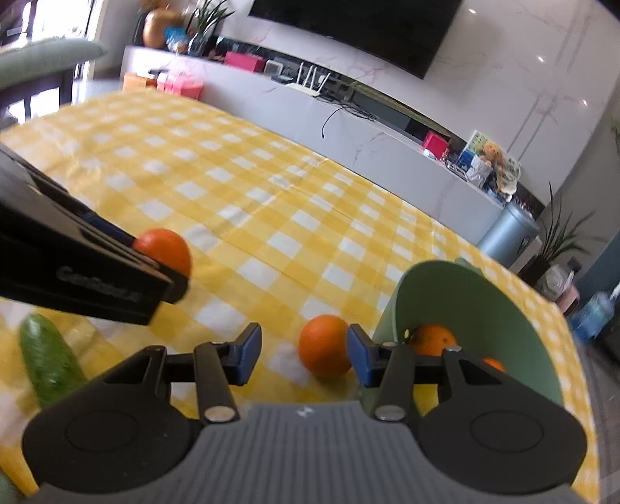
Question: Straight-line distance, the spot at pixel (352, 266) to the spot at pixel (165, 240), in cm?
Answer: 20.2

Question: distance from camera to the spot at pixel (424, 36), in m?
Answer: 1.177

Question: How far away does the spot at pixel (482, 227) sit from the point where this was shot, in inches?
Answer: 59.6

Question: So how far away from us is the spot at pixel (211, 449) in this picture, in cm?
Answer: 4.2

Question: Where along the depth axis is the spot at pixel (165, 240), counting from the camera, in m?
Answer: 0.154

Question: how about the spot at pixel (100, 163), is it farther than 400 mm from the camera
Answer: No

